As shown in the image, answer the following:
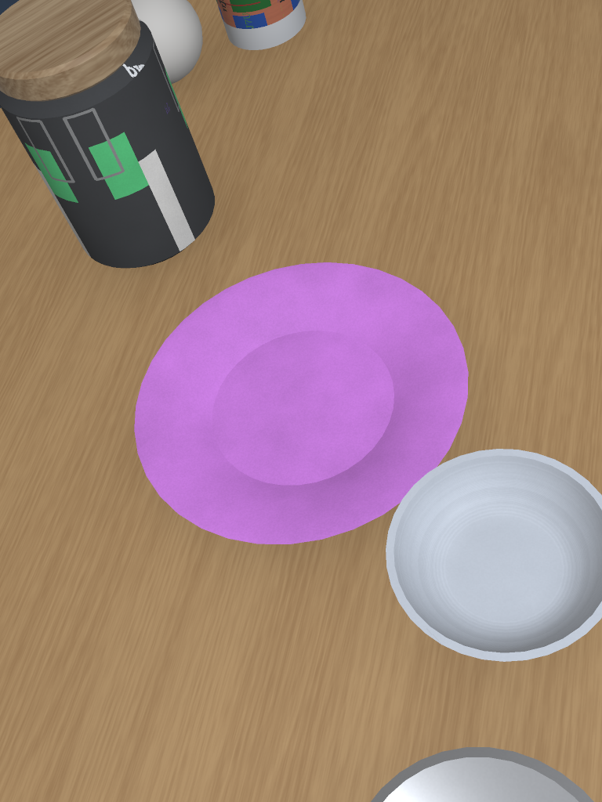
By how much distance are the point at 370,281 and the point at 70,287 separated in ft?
0.546

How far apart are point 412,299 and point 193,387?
107 mm

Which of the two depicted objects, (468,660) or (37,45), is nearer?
(468,660)

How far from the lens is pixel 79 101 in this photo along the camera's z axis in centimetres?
40.4

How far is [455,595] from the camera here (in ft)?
1.141

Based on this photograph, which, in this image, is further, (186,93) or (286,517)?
(186,93)

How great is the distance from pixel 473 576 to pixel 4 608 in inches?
7.66

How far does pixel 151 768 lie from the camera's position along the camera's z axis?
0.340 m

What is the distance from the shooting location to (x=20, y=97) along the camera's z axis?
15.98 inches

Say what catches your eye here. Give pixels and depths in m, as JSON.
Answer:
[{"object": "plate", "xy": [301, 402], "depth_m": 0.414}, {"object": "bowl", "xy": [499, 554], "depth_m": 0.353}]

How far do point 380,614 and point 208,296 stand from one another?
7.54 inches

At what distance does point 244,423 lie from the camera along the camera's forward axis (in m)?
0.414

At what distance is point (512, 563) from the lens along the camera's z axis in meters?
0.350

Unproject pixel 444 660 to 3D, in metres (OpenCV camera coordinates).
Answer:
(0.052, 0.094, 0.339)

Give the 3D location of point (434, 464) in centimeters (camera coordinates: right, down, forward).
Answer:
(5.3, 2.5, 36.9)

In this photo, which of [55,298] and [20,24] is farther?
[55,298]

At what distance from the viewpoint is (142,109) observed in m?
0.421

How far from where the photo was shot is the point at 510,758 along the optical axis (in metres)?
0.283
